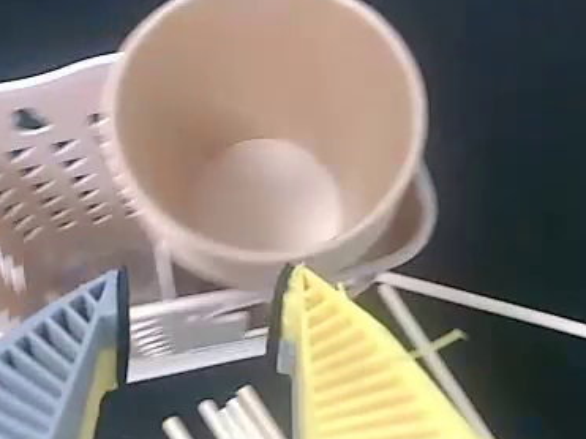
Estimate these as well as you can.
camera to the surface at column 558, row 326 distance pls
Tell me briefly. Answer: Somewhere near 0.351 metres.
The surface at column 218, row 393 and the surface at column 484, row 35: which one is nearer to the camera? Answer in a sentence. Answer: The surface at column 218, row 393 is nearer the lens.
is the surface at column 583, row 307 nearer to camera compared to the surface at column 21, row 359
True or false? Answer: false
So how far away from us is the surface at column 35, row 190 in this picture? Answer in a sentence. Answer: I'd say 0.270 metres.
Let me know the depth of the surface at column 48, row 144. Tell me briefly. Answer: Close to 0.242 metres.
